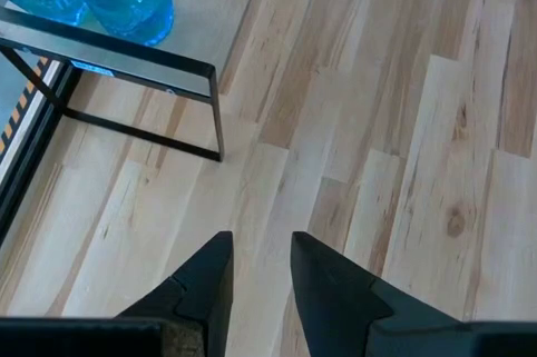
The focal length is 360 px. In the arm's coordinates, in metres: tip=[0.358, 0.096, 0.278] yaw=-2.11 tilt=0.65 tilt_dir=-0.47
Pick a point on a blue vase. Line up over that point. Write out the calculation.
Blue vase: pixel (128, 5)
Where the gripper would land: (259, 283)
Error right in the picture ≈ -0.084 m
Error up in the picture ≈ 0.172 m
Picture right, in the arm's axes = (cos(yaw), sin(yaw)) = (cos(-2.11), sin(-2.11)) = (-0.513, -0.858)
Picture up, in the arm's axes = (-sin(yaw), cos(yaw)) = (0.858, -0.513)
Move = error right × picture right + error up × picture up = -0.084 × (-0.513, -0.858) + 0.172 × (0.858, -0.513) = (0.191, -0.016) m
Goal = tip + move = (0.358, 0.096) + (0.191, -0.016) = (0.549, 0.080) m
Distance to move = √(0.191² + (-0.016)²) = 0.192 m
Lined up before moving (within 0.02 m)? 0.192 ≥ 0.02, so no
